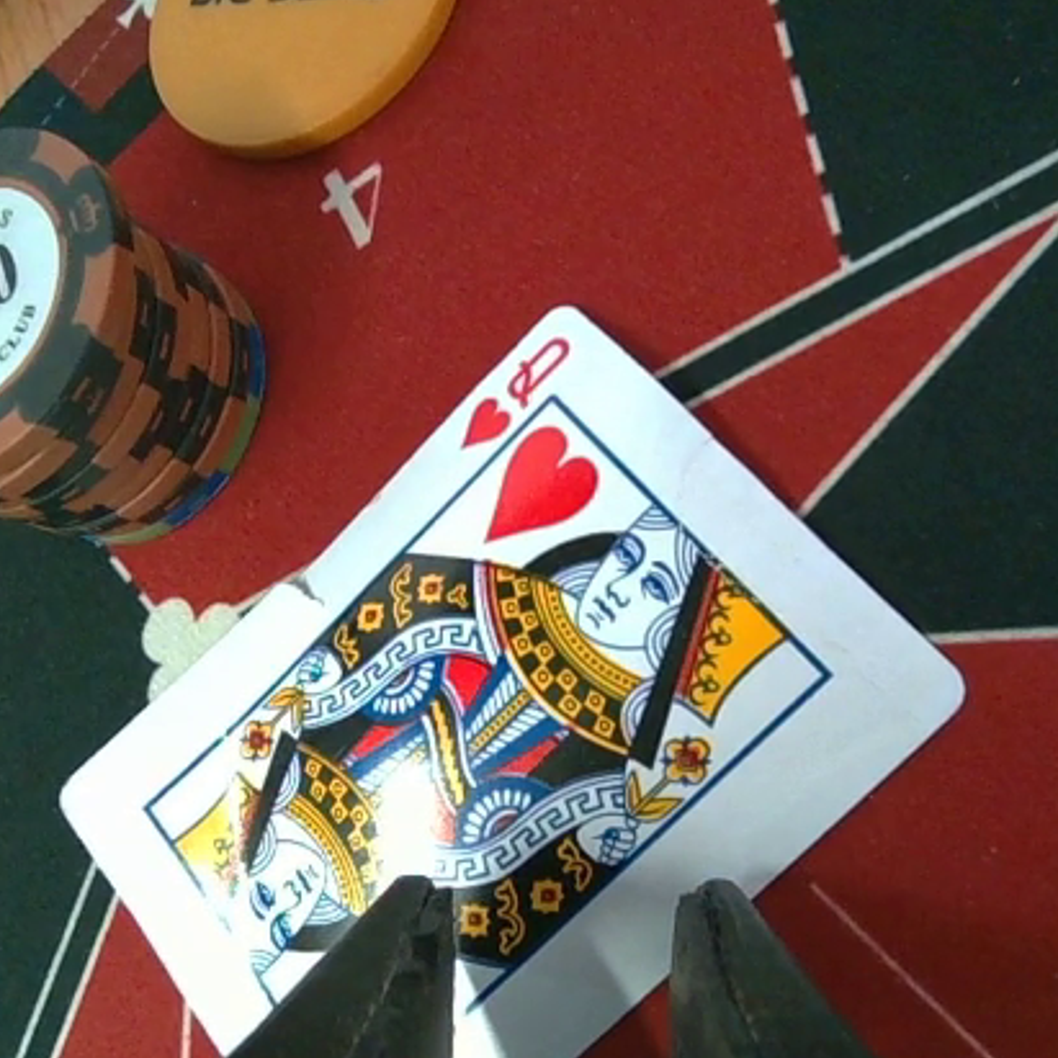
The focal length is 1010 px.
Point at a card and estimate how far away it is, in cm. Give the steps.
Location: (577, 683)
Edge pixels: (213, 1038), (769, 495)
Size in pixels = √((769 - 213)² + (1038 - 495)²) = 777 px
True size ≈ 8.6 cm
Distance = focal length × true size / size in pixels = 1010 × 8.6 / 777 = 11.2 cm
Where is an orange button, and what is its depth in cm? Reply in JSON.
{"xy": [276, 55], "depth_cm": 13.5}
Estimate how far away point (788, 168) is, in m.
0.109
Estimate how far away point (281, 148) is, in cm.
13.3
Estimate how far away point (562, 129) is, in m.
0.121
